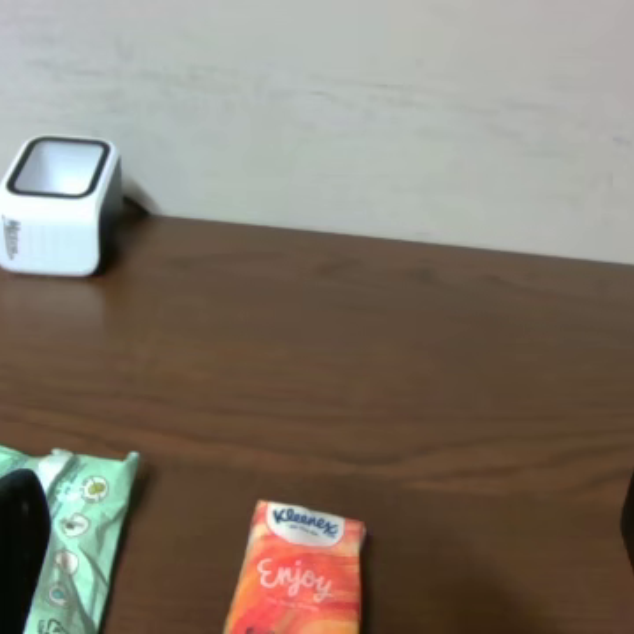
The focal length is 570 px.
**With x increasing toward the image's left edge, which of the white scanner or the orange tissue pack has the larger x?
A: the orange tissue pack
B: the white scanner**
B

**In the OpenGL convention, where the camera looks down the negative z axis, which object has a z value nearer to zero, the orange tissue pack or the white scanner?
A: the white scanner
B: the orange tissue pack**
B

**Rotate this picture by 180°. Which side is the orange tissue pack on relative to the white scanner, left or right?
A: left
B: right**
A

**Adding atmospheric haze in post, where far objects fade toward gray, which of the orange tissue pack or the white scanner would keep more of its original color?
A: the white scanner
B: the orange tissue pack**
B

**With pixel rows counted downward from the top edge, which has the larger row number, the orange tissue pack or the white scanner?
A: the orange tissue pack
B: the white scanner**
A

